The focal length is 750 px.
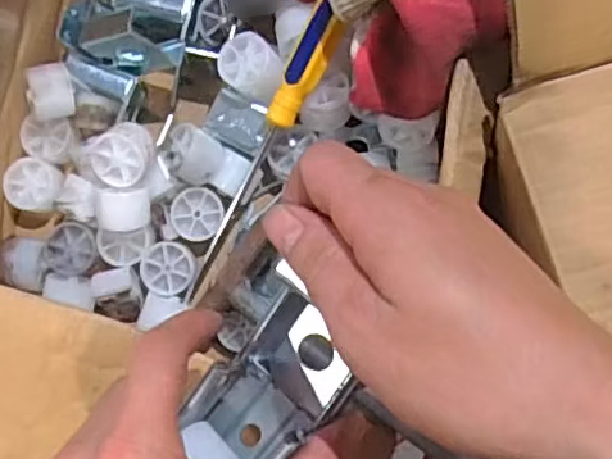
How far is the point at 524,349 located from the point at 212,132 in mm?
301

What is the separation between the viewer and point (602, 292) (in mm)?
362

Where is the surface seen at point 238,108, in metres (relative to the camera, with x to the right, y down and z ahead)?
(-0.044, -0.077, 0.473)

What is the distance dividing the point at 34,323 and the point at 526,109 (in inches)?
10.80

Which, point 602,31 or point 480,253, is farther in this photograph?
point 602,31

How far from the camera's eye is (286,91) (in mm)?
449

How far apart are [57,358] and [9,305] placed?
0.04m

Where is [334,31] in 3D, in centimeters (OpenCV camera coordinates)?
(1.6, -11.6, 43.5)

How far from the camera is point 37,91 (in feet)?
1.48

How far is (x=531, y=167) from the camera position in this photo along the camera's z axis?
1.219 ft

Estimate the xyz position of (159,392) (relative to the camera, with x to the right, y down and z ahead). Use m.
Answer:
(-0.052, 0.058, 0.265)

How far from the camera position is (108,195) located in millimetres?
452

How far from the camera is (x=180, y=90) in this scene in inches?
20.29

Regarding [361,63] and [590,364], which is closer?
[590,364]

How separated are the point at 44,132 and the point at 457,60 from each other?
271 millimetres

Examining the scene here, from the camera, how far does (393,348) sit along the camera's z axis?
219 millimetres

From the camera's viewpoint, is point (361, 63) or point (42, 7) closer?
point (361, 63)

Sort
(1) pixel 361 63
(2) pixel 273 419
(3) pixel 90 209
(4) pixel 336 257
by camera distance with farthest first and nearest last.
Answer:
(3) pixel 90 209 > (1) pixel 361 63 > (2) pixel 273 419 > (4) pixel 336 257

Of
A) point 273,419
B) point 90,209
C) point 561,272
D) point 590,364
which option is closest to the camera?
point 590,364

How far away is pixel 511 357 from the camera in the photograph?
8.28 inches

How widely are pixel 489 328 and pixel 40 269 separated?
1.101 ft

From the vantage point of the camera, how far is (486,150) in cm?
40.0

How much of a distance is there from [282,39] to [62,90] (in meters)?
0.14
